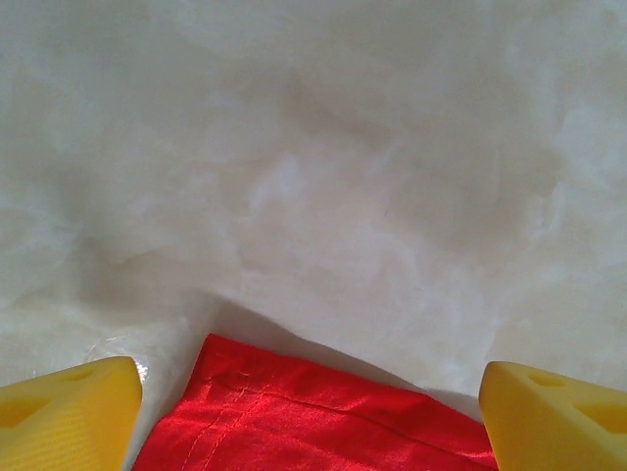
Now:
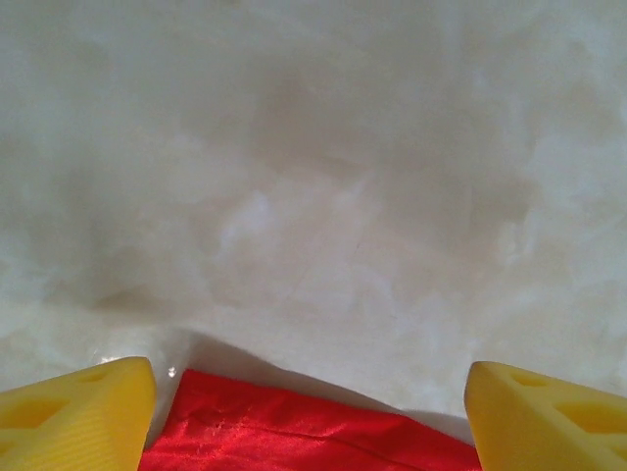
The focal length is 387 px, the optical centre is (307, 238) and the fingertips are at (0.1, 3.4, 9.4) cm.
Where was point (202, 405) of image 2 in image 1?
[225, 368]
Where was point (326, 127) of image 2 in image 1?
[358, 90]
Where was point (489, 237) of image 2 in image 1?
[516, 211]
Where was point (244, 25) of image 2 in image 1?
out of view
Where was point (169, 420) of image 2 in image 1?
[191, 383]
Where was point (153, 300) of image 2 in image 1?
[179, 262]
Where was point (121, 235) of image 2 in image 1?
[152, 193]
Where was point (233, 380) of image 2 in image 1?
[255, 347]
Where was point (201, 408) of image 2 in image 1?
[224, 371]
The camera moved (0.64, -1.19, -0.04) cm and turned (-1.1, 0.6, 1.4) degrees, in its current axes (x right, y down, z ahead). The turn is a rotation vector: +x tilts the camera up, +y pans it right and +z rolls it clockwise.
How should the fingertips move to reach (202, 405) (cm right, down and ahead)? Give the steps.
In image 1: (225, 368)
Lens distortion: small
Corrected for the turn = (225, 368) rotated by (1.1, -0.6, -1.4) degrees = (224, 362)
Disparity in y = 362 − 405 = -43 px
Pixels from centre = 362 − 238 = 124 px
Depth = (focal length × move down − pixels from centre × move ahead) / disparity = (387 × (-1.19) − 124 × (-0.04)) / (-43) = (-460.53 − (-4.96)) / (-43) = -455.57 / (-43) = 10.6 cm
Right of the camera = (x − centre x) × depth / focal length = (202 − 307) × 10.6 / 387 = -2.9 cm
Down from the camera = (y − centre y) × depth / focal length = (405 − 238) × 10.6 / 387 = 4.6 cm
Offset = (right, down, depth) − fingertips = (-2.9, 4.6, 10.6) − (0.1, 3.4, 9.4) = (-3.0, 1.2, 1.2) cm
Would closing now pinch that exact spot? maybe
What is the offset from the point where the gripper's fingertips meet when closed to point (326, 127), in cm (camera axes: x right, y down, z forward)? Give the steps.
In image 1: (358, 90)
Lens distortion: small
Corrected for the turn = (358, 90) rotated by (1.1, -0.6, -1.4) degrees = (351, 80)
Disparity in y = 80 − 127 = -47 px
Pixels from centre = 80 − 238 = -158 px
Depth = (focal length × move down − pixels from centre × move ahead) / disparity = (387 × (-1.19) − (-158) × (-0.04)) / (-47) = (-460.53 − 6.32) / (-47) = -466.85 / (-47) = 9.9 cm
Right of the camera = (x − centre x) × depth / focal length = (326 − 307) × 9.9 / 387 = 0.5 cm
Down from the camera = (y − centre y) × depth / focal length = (127 − 238) × 9.9 / 387 = -2.8 cm
Offset = (right, down, depth) − fingertips = (0.5, -2.8, 9.9) − (0.1, 3.4, 9.4) = (0.4, -6.2, 0.5) cm
Would closing now pinch that exact spot? no
